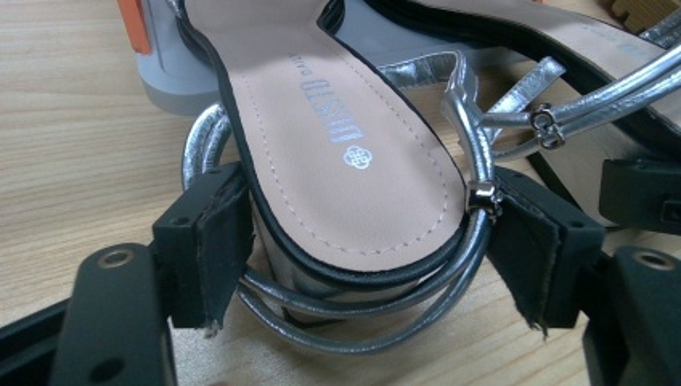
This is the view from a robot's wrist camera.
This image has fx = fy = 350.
For this photo, is pixel 521,243 or pixel 477,23 closer to the camera?
pixel 521,243
Pixel 437,245 — depth?
~8 centimeters
Does pixel 53,205 fall at a range of less than 20 centimeters from the camera?
yes
Depth estimate for pixel 500,306, please.
~13 centimeters
How far into the scene is pixel 233,197, counting from the camera?
~9 centimeters
